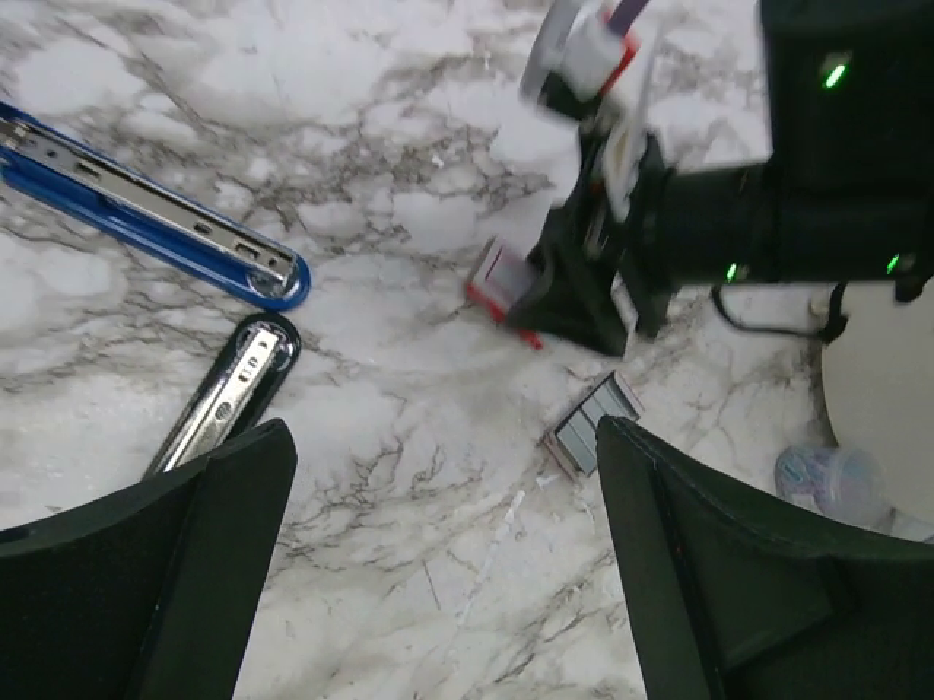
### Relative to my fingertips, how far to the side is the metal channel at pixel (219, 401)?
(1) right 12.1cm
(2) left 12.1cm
(2)

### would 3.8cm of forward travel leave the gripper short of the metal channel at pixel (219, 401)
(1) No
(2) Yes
(2)

